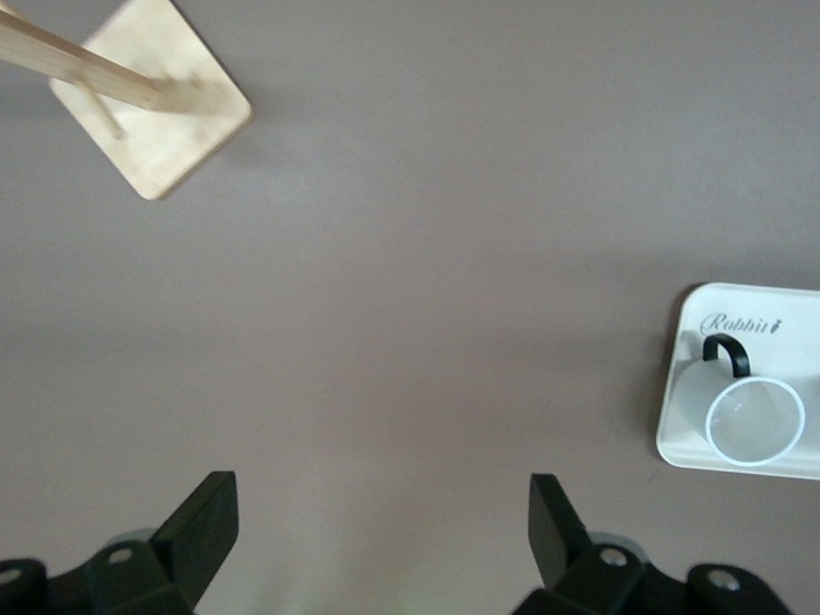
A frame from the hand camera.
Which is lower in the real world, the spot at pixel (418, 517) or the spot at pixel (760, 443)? The spot at pixel (418, 517).
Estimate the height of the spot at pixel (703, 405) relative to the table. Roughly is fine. 0.07 metres.
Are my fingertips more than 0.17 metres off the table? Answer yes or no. Yes.
